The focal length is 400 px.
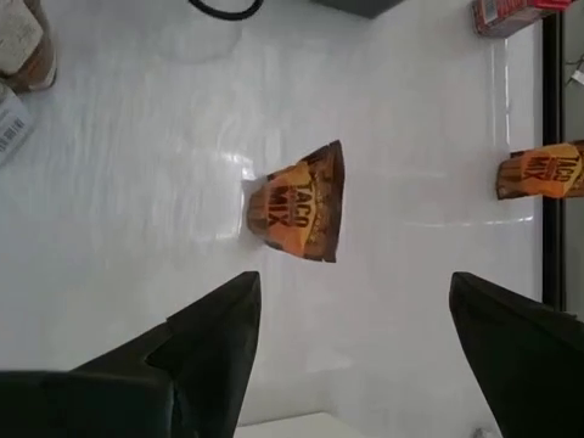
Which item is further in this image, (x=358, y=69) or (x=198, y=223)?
(x=358, y=69)

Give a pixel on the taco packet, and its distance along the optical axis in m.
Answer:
[298,202], 0.292 m

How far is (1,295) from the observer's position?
0.932 ft

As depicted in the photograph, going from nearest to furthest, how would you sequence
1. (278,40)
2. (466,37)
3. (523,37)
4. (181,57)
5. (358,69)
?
(181,57)
(278,40)
(358,69)
(466,37)
(523,37)

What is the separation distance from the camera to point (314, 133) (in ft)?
1.25

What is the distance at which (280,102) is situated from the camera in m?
0.37

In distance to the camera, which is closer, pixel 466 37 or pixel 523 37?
pixel 466 37

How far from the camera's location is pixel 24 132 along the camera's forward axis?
281 millimetres

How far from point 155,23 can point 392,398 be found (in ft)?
1.36

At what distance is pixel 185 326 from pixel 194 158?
0.919ft

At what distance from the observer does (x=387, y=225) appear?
0.41 metres

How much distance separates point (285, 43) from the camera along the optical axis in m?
0.37

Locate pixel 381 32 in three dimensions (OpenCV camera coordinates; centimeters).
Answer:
(9.6, -20.1, 41.6)

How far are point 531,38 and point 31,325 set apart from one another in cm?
64.3

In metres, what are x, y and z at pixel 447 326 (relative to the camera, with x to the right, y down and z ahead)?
(0.177, 0.123, 0.435)

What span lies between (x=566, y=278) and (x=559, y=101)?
240 millimetres

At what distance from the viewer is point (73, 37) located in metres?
0.31

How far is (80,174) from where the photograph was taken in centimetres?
30.6
